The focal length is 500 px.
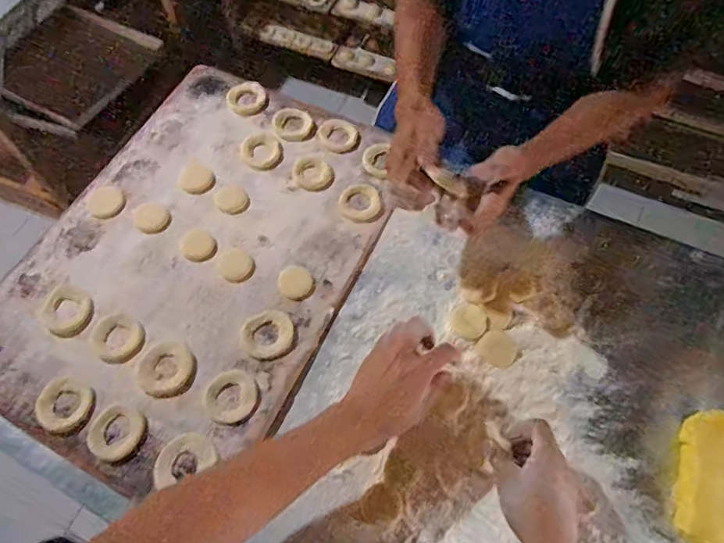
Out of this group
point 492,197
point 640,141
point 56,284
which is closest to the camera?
point 492,197

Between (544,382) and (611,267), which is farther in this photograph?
(611,267)

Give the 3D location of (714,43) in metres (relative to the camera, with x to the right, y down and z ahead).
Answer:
(0.478, -0.311, 0.705)

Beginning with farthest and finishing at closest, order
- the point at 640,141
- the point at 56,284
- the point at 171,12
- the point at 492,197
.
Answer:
the point at 171,12, the point at 640,141, the point at 56,284, the point at 492,197

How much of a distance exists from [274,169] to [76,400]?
0.41 meters

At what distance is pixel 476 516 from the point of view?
564mm

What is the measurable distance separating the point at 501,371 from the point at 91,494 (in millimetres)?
491

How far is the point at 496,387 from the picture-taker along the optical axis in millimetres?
619

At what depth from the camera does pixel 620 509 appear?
57.1 centimetres

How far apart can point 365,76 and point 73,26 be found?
1.03 metres

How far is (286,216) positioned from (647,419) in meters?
0.52

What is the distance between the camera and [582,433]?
604 mm

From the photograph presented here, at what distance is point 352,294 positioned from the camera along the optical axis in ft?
2.22

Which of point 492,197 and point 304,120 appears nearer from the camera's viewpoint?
point 492,197

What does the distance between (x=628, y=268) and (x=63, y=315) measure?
76.8 centimetres

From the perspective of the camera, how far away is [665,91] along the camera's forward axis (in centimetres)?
75.5

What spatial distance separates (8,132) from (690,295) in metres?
2.10

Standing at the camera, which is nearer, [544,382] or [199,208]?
[544,382]

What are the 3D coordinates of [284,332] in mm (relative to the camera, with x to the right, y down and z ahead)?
(-100, 78, 641)

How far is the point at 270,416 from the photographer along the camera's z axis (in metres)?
0.60

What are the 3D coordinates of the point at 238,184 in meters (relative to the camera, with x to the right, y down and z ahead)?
(-0.190, -0.133, 0.754)

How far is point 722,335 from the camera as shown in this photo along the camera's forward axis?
0.68 metres

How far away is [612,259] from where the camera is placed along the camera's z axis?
0.73 meters
